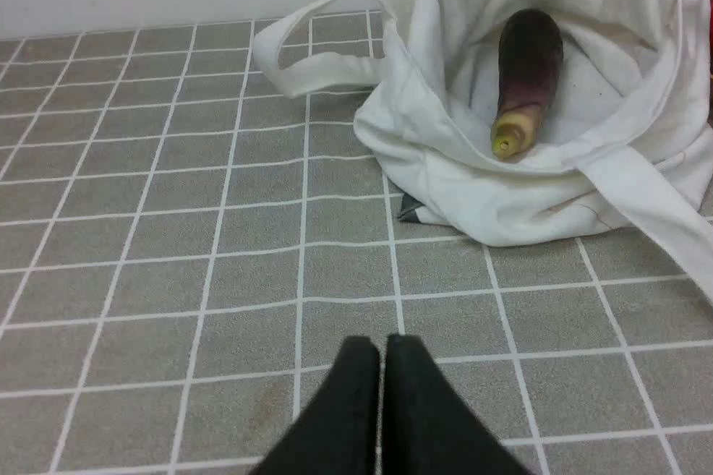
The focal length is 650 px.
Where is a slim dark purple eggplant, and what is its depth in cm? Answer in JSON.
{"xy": [527, 77], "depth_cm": 37.9}
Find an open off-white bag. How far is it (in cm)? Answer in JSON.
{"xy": [537, 201], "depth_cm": 31.1}
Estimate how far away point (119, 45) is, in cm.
51.1
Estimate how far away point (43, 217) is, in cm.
35.8
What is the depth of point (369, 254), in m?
0.327
